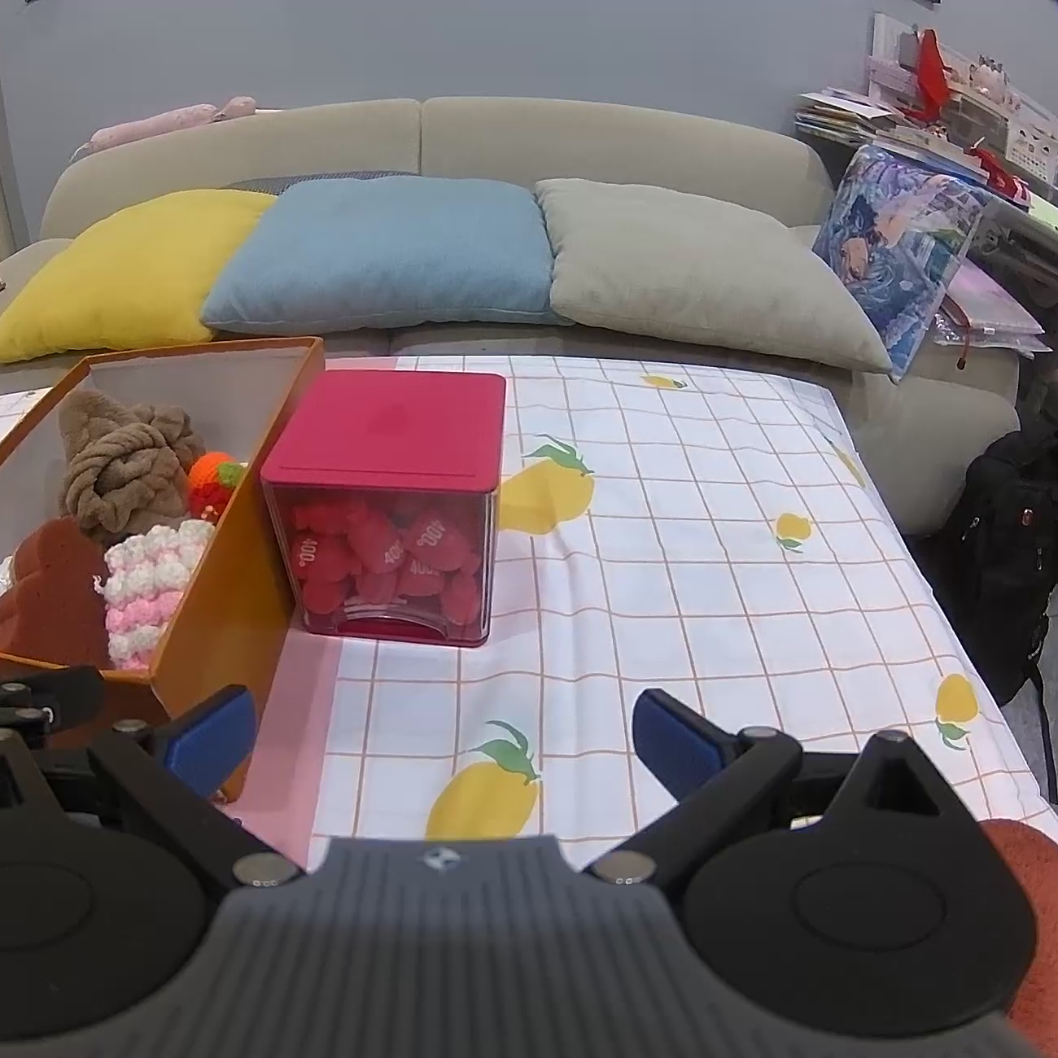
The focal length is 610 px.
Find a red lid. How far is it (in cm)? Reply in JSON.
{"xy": [388, 427], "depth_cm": 31.9}
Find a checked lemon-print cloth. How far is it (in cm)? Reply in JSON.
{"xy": [701, 570], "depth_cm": 39.6}
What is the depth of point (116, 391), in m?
0.444
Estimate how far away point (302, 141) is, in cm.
110.2
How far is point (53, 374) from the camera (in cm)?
68.4
